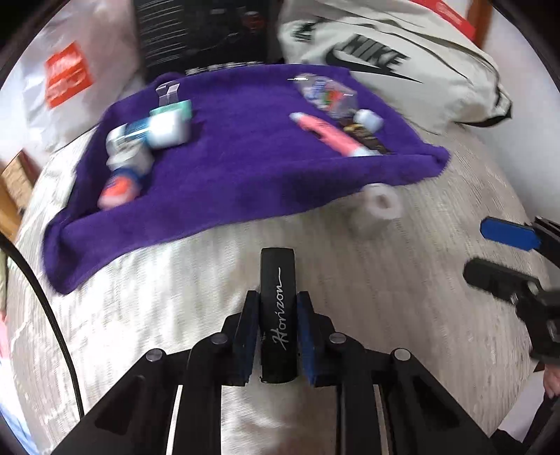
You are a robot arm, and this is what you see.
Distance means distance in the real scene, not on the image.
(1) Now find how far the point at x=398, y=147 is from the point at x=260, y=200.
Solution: Close to 15.9cm.
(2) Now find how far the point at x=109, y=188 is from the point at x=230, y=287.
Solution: Close to 12.9cm.
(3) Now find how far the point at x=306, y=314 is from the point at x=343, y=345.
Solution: Close to 2.8cm.
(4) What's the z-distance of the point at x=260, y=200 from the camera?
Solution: Around 13.6cm.
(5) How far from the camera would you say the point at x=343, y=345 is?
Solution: 7.3cm or so.
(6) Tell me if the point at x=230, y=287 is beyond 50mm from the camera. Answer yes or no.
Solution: yes
